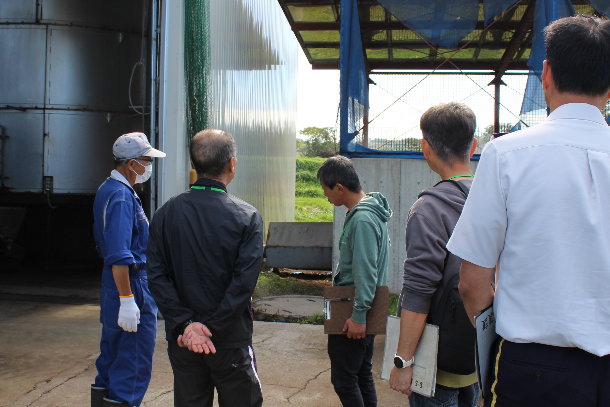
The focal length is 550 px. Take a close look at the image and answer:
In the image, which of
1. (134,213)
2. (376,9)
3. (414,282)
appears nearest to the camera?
(414,282)

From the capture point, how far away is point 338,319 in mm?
2944

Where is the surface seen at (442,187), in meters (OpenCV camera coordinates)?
(0.52, -0.06, 2.12)

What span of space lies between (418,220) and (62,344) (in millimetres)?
4336

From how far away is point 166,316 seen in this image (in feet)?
7.82

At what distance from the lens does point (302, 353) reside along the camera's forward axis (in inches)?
202

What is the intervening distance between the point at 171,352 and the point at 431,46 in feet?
20.1

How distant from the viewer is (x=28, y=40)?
7990 mm

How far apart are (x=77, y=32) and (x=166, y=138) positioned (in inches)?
128

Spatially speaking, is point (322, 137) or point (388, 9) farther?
point (322, 137)

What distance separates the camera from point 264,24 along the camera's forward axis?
11913mm

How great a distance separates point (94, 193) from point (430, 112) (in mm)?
7185

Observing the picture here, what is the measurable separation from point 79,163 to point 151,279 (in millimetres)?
6554

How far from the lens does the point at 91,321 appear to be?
6.02m

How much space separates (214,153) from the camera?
2455 millimetres

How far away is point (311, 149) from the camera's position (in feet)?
196

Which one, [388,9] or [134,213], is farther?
[388,9]

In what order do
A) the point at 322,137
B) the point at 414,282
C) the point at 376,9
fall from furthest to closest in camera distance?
the point at 322,137
the point at 376,9
the point at 414,282

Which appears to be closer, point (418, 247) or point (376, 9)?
point (418, 247)

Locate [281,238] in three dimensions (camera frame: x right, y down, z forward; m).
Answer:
(-0.44, 0.65, 10.25)

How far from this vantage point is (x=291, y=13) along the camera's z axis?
9.98m

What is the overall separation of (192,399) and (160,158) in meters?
4.33

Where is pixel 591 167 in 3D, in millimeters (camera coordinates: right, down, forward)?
(757, -96, 1502)
